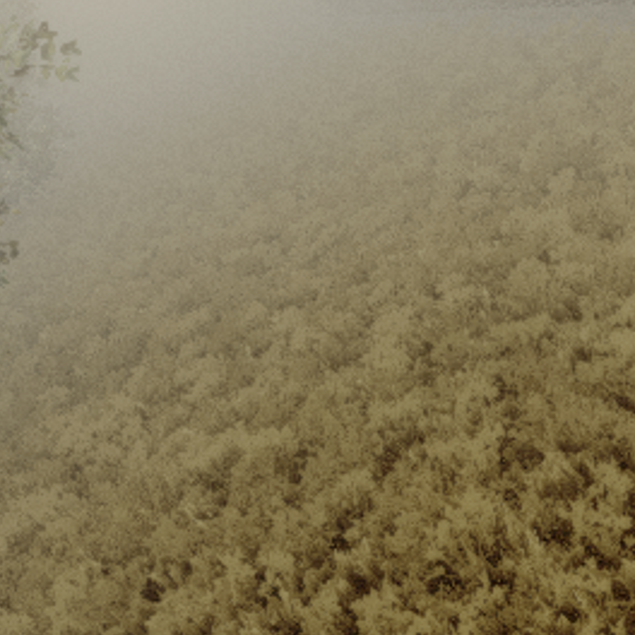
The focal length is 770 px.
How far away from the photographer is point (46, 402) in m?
13.6

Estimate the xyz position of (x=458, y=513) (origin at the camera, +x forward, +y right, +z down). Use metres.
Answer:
(6.40, 1.21, 1.64)

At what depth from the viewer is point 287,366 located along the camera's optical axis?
11.2 metres

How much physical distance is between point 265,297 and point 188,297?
2.19 meters

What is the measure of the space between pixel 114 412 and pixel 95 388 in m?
2.04

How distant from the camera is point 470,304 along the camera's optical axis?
1025 cm

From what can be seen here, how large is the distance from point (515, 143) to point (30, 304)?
12.5 meters

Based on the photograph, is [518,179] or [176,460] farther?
[518,179]

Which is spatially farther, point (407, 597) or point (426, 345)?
point (426, 345)

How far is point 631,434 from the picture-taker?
653 centimetres

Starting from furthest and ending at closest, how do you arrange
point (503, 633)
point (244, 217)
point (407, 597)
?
point (244, 217) > point (407, 597) > point (503, 633)

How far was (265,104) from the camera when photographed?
30.6m

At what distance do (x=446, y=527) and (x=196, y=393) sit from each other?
541 centimetres

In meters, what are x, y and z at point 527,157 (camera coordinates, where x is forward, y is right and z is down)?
(13.46, 3.85, -2.90)

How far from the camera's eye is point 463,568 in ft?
21.1

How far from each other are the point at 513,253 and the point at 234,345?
4473 millimetres

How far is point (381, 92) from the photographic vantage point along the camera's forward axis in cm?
2351

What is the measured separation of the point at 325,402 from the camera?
941cm

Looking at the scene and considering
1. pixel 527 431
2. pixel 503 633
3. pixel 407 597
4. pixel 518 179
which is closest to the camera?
pixel 503 633

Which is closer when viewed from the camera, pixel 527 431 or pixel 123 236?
pixel 527 431

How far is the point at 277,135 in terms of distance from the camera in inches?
991

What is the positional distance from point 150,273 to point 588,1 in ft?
48.9

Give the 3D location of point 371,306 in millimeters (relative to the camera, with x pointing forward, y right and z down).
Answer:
(11586, 878, -171)
